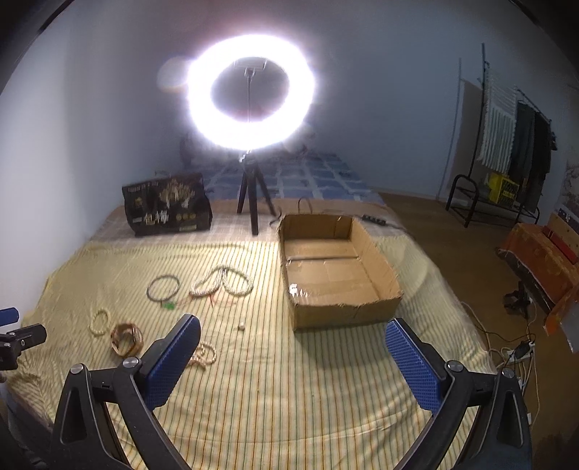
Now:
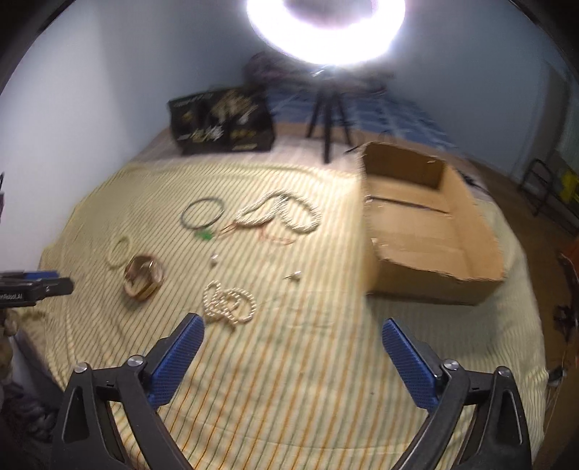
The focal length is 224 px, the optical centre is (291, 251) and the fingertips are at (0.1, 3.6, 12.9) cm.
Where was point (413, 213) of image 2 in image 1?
[327, 264]
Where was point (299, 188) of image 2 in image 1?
[235, 261]
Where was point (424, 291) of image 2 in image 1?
[334, 320]
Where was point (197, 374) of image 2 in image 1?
[184, 404]
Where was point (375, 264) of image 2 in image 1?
[291, 308]
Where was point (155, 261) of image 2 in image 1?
[135, 327]
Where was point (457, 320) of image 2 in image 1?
[372, 335]
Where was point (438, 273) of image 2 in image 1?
[338, 305]
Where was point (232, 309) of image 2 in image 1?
[201, 356]
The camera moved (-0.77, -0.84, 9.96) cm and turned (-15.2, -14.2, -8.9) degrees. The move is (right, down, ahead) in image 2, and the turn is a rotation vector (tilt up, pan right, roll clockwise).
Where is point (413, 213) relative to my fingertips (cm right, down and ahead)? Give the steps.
Same point in image 1: (327, 264)
Lens distortion: too large to triangulate
Depth by eye ≈ 30.1 cm
Right of the camera ≈ 18.6 cm
Down from the camera ≈ -5.8 cm
Offset = (right, down, depth) - fingertips = (18.6, -5.8, 30.1) - (0.1, 3.6, 12.9) = (18.5, -9.4, 17.2) cm
Would closing now pinch that exact spot? no
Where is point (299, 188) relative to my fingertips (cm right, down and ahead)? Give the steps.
Same point in image 1: (235, 261)
Lens distortion: small
Corrected for the turn = (235, 261) rotated by (15.2, 14.2, 8.9) degrees = (295, 197)
Disparity in y = 197 - 188 = 9 px, too small to triangulate
Depth by eye ≈ 34.3 cm
Right of the camera ≈ 1.2 cm
Down from the camera ≈ -9.8 cm
Offset = (right, down, depth) - fingertips = (1.2, -9.8, 34.3) - (0.1, 3.6, 12.9) = (1.1, -13.4, 21.4) cm
Would closing now pinch that exact spot? no
